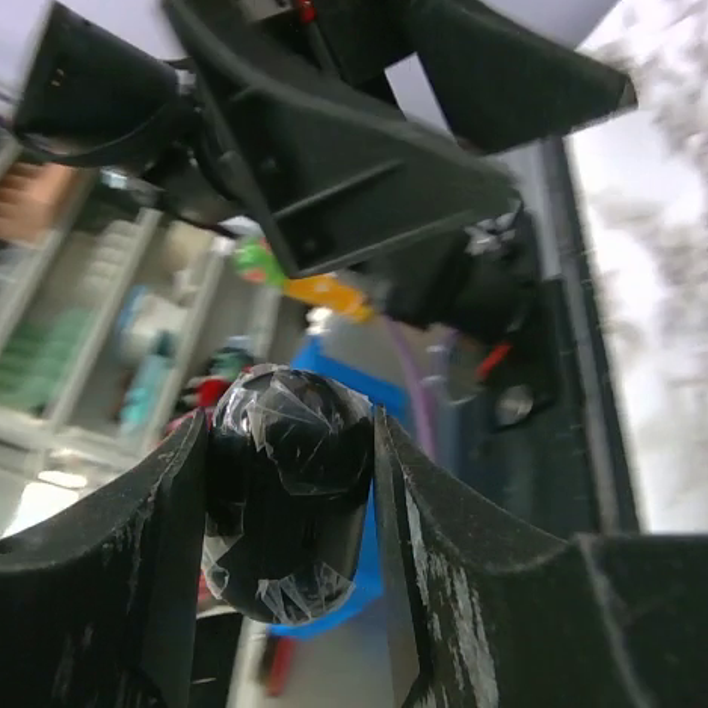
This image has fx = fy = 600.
How wide is the black rounded case, for grasping purposes?
A) 52 mm
B) 25 mm
C) 104 mm
B)
distance from camera to the black rounded case?
A) 127 mm
B) 70 mm
C) 39 mm
D) 21 mm
A)
wondering how long the black rounded case is
A) 134 mm
B) 59 mm
C) 89 mm
B)
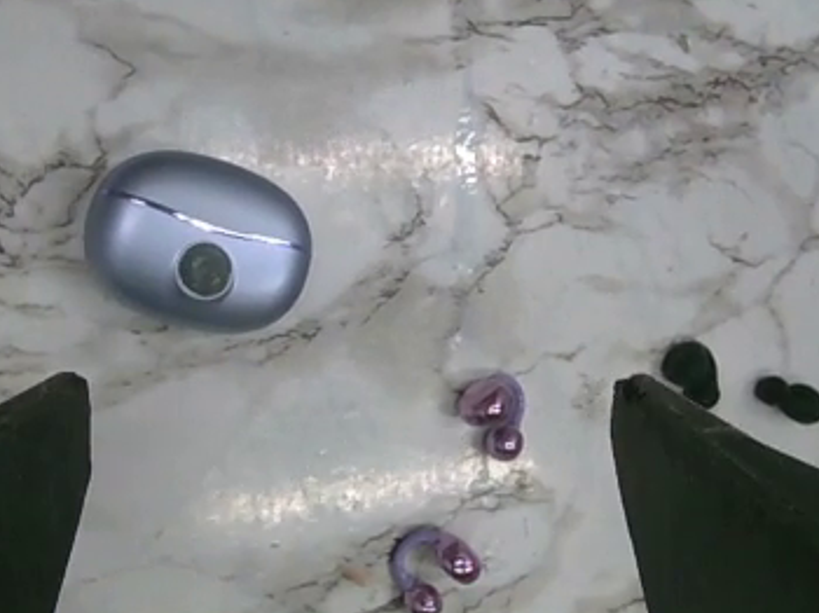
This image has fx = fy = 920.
How wide is the lilac case, for grasping purposes?
A) 13 mm
B) 134 mm
C) 29 mm
D) 62 mm
D)
distance from camera to the lilac case?
A) 130 mm
B) 36 mm
C) 68 mm
D) 247 mm
D)
